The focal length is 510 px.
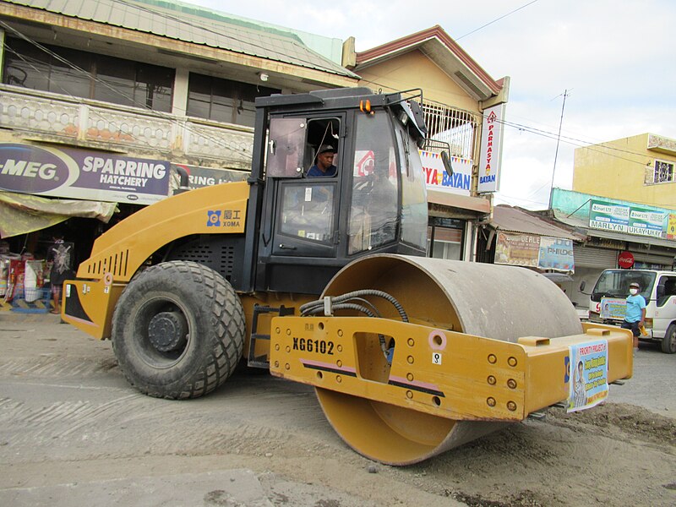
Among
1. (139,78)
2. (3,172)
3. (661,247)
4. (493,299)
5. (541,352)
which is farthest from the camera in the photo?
(661,247)

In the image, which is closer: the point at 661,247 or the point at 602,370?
the point at 602,370

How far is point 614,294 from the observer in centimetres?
1220

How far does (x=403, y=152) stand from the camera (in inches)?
170

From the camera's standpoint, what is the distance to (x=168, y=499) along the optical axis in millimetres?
2725

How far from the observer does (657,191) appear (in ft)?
82.3

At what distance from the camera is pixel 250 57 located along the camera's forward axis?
37.9 feet

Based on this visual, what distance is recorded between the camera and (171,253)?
526 cm

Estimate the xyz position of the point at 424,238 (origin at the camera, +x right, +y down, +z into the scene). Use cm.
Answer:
(83, -14, 489)

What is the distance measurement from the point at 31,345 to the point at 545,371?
6.87 m

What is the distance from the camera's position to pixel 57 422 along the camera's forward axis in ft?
12.7

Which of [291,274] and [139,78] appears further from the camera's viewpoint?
[139,78]

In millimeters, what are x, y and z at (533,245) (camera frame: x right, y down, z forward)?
(5763, -236, 14984)

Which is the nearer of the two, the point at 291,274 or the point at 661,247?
the point at 291,274

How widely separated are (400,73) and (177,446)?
1289cm

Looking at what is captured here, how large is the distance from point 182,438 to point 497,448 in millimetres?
2289

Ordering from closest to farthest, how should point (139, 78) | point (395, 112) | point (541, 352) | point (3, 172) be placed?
point (541, 352) → point (395, 112) → point (3, 172) → point (139, 78)

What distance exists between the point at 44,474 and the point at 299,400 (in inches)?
89.7

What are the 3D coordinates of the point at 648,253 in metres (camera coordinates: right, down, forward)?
(12.57, -0.02, 20.59)

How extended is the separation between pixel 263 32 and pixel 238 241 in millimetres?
11386

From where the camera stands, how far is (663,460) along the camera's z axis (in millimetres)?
3775

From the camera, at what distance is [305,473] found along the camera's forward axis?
3.16 meters

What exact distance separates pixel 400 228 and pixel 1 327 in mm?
7793
